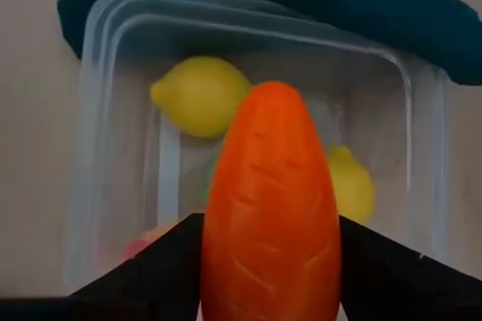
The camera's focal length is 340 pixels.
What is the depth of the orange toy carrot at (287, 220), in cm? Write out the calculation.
Actual span ≈ 3.3 cm
Edge pixels: (204, 220), (338, 220)
Span in the image = 338 − 204 = 134 px
Depth = focal length × actual span ÷ span in the image = 340 × 3.3 ÷ 134 = 8.4 cm
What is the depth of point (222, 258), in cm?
8.0
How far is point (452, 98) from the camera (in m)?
0.25
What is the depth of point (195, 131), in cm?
18.4
